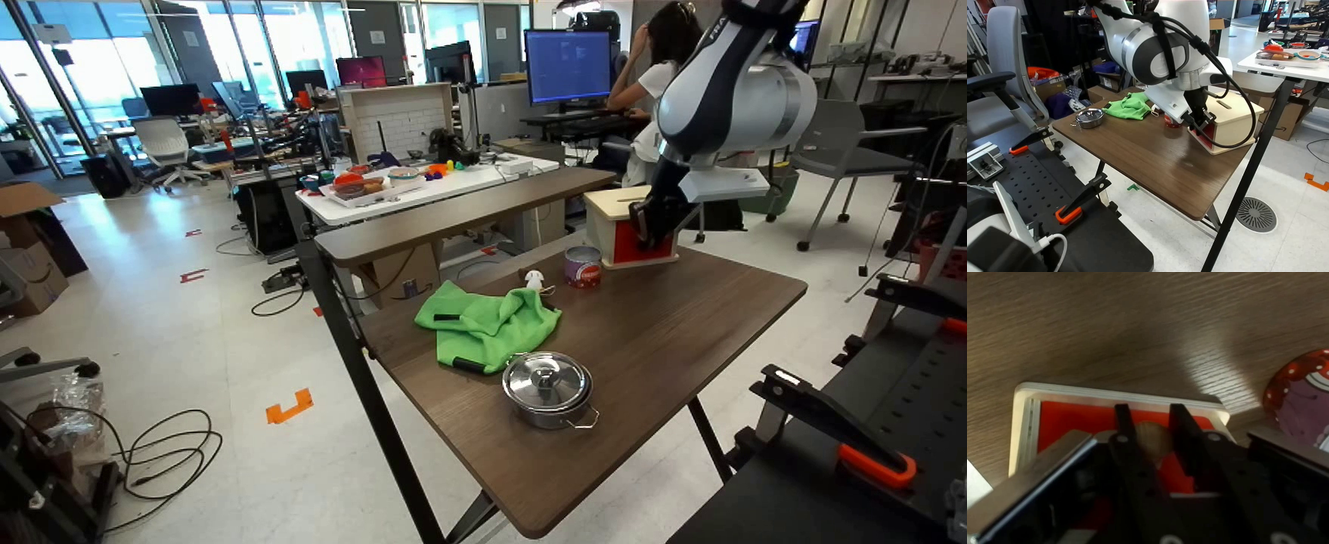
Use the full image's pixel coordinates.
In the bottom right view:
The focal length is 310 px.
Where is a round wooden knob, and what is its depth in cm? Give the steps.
Pixel: (1153, 440)
Endpoints: (1145, 422), (1164, 456)
Size in the image = √((1164 − 1145)² + (456 − 422)²) = 39 px
True size ≈ 2.0 cm
Depth = focal length × true size ÷ size in the image = 310 × 2.0 ÷ 39 = 15.9 cm
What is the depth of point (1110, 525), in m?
0.085
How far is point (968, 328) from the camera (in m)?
0.175
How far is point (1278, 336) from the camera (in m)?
0.192
